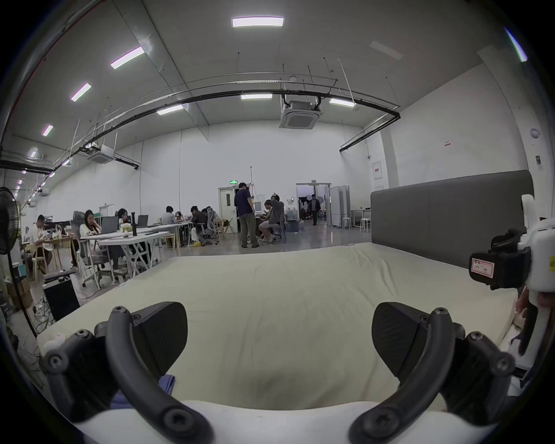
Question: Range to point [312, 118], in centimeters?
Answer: 379.7 centimeters

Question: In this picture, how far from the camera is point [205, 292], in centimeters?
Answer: 70.7 centimeters

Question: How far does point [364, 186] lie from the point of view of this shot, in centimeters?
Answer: 770.8 centimeters

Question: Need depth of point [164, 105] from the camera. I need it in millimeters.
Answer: 2746 millimeters

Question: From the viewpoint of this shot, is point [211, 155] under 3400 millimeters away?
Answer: nope

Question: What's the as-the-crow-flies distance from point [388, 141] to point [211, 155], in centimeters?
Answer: 855.6 centimeters

